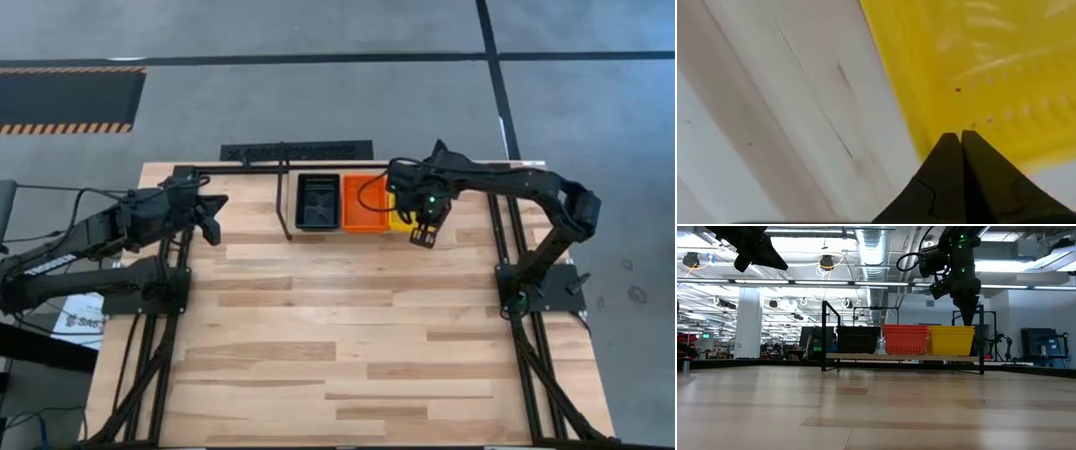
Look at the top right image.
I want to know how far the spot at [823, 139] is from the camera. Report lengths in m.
About 0.251 meters.
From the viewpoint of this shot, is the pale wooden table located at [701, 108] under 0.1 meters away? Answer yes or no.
no
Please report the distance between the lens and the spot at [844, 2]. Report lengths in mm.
206 millimeters or so.
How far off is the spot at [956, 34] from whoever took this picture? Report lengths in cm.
20.4 centimeters, roughly.
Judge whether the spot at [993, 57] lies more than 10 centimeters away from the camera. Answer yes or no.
yes
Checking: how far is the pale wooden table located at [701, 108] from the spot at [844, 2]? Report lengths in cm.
It's about 11.4 centimeters.
